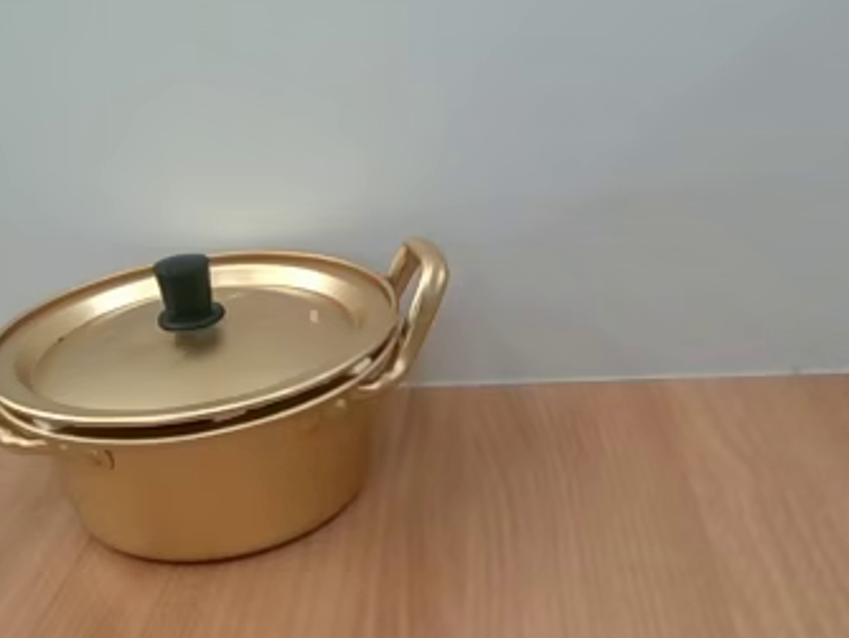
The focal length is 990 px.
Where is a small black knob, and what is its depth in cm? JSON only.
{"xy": [181, 273], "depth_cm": 38.8}
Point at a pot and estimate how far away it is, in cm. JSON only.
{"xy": [196, 410], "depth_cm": 34.0}
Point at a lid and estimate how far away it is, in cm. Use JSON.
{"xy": [191, 336], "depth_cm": 39.5}
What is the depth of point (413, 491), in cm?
42.1
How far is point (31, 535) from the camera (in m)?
0.419
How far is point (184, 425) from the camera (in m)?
0.345
